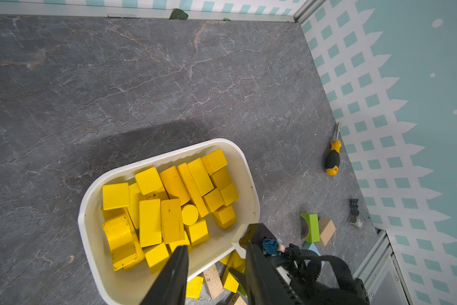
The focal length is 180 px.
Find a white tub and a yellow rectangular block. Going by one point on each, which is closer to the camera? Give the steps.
White tub: pixel (123, 287), depth ≈ 22.7 cm
Yellow rectangular block: pixel (150, 226), depth ≈ 26.0 cm
Compare the depths: 22.7 < 26.0
Answer: white tub
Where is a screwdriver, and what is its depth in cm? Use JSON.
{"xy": [333, 159], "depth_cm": 49.9}
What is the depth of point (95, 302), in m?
0.243
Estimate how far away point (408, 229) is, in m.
0.542
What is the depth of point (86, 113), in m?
0.275
